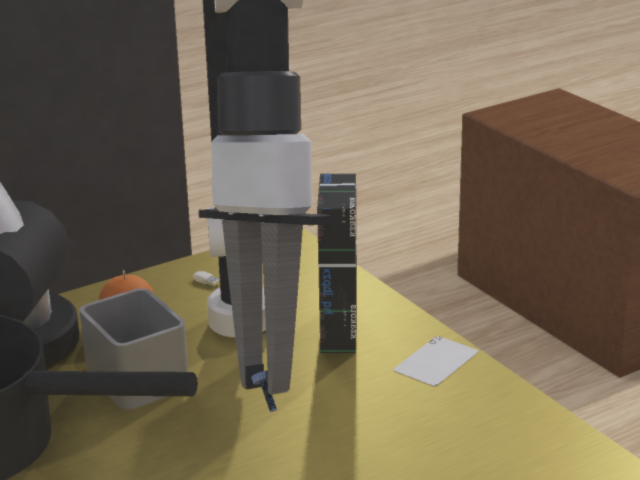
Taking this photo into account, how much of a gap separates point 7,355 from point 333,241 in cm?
35.0

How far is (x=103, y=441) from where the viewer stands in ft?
4.221

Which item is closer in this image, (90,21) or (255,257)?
(255,257)

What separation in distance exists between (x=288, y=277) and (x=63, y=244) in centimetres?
58.7

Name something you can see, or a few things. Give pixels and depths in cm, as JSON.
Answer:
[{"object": "card", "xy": [435, 360], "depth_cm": 140.6}, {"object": "bolt", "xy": [262, 382], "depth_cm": 92.9}]

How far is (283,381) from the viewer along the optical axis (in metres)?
0.918

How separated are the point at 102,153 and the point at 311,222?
1.096 metres

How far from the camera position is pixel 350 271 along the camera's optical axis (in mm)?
1379

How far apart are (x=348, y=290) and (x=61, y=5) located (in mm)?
668

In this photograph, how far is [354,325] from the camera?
1.408 meters

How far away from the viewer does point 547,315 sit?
109.98 inches

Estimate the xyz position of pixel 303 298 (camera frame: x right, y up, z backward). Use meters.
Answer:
(-0.019, -0.068, -1.534)

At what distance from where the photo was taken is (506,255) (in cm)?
286.3

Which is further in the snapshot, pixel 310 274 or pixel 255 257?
pixel 310 274

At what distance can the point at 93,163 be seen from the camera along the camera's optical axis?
1.911 m

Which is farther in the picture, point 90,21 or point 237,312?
point 90,21

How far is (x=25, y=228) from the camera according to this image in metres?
1.387

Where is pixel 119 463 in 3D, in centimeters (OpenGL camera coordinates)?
(-19.0, -21.2, -125.4)
